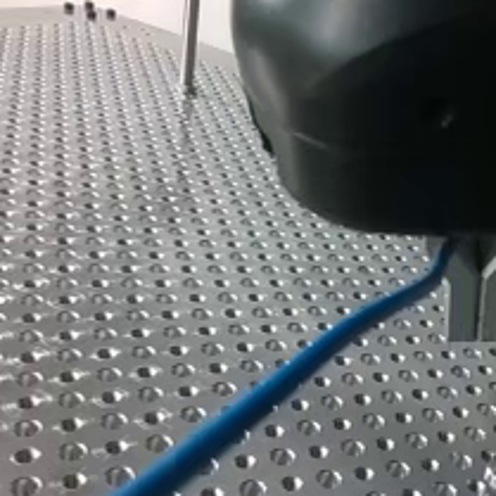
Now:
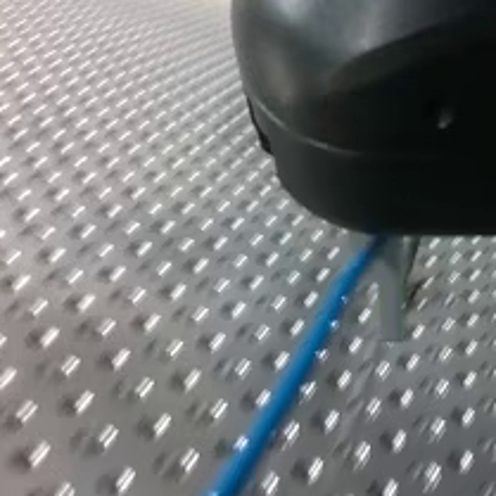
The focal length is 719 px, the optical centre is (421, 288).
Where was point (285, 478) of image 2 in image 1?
out of view
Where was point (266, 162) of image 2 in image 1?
[412, 320]
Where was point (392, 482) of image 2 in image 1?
out of view
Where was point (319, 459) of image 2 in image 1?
out of view
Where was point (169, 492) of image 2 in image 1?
out of view
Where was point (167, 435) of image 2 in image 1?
out of view
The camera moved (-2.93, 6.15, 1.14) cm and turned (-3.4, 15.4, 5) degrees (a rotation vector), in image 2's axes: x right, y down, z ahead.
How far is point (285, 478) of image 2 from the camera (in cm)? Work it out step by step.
Match in image 1: out of view, so can't triangulate
Depth ≈ 17.8 cm
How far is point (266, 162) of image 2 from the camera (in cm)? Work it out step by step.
Match in image 1: (412, 320)
Lens distortion: small
With the camera's turn undone = (412, 320) rotated by (3.4, -15.4, -5) degrees = (215, 287)
Parallax in y = 287 - 162 = 125 px
Pixels from centre = 287 - 288 = -1 px
Depth = (focal length * move down - pixels from centre * move ahead) / parallax = (719 * 6.15 - (-1) * 1.14) / 125 = (4421.85 - (-1.14)) / 125 = 4422.99 / 125 = 35.4 cm
